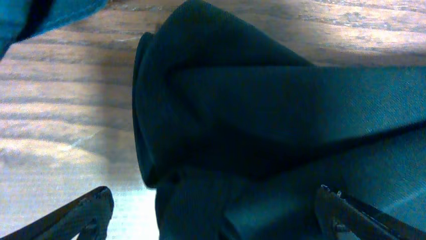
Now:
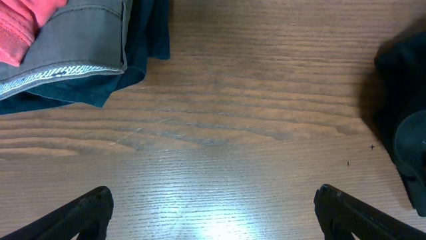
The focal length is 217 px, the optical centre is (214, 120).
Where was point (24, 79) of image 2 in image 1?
out of view
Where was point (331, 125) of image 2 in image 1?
out of view
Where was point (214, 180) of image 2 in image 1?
hidden
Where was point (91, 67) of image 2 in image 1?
out of view
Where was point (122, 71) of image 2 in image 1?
out of view
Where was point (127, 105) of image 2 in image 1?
[92, 72]
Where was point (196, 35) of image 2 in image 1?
out of view
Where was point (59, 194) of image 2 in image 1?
out of view
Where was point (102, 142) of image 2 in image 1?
[47, 144]
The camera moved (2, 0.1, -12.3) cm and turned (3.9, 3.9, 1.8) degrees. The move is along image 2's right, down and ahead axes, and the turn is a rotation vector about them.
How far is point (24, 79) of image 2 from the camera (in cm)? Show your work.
Match in image 1: out of view, so can't triangulate
Depth ≈ 15.8 cm
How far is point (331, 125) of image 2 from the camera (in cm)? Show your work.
Match in image 1: out of view, so can't triangulate
Depth ≈ 26.3 cm
